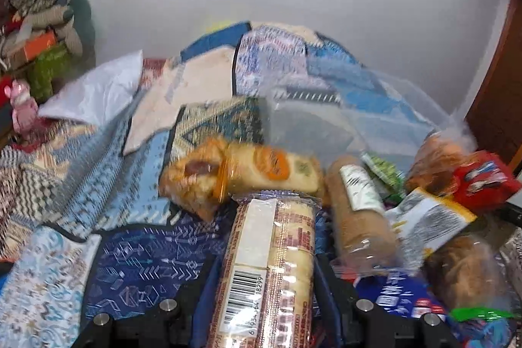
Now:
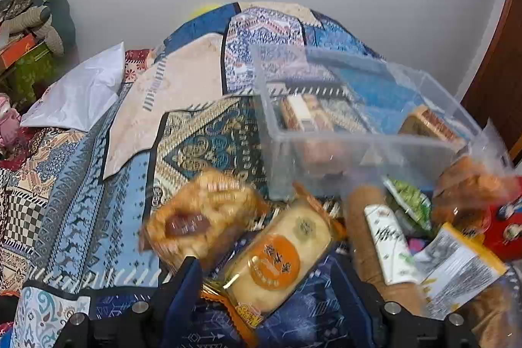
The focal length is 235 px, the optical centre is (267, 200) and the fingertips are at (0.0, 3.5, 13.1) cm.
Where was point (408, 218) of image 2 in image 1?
[382, 183]
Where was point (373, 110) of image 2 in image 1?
[363, 114]
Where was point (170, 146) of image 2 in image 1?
[186, 127]
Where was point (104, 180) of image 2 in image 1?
[123, 154]
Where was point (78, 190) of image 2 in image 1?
[98, 160]
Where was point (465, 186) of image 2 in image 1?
[432, 155]
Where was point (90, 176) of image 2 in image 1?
[111, 150]
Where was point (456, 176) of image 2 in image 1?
[426, 151]
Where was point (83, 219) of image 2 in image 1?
[102, 182]
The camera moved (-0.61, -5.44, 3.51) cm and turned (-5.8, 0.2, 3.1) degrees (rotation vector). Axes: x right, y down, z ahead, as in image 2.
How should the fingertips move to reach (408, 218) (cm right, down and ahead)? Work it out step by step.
In image 1: (382, 183)
Lens distortion: too large to triangulate
Depth ≈ 15.4 cm
Right of the camera ≈ 10.6 cm
Down from the camera ≈ 1.4 cm
Offset = (right, down, depth) - fingertips = (10.6, 1.4, 15.4) - (0.0, 3.5, 13.1) = (10.6, -2.1, 2.3) cm
If I closed now, would that point be between the fingertips? no
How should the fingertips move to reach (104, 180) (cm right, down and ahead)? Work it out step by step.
In image 1: (123, 154)
Lens distortion: too large to triangulate
Depth ≈ 22.7 cm
Right of the camera ≈ -19.3 cm
Down from the camera ≈ -2.4 cm
Offset = (right, down, depth) - fingertips = (-19.3, -2.4, 22.7) - (0.0, 3.5, 13.1) = (-19.3, -5.9, 9.6) cm
If I closed now, would that point be between the fingertips? no
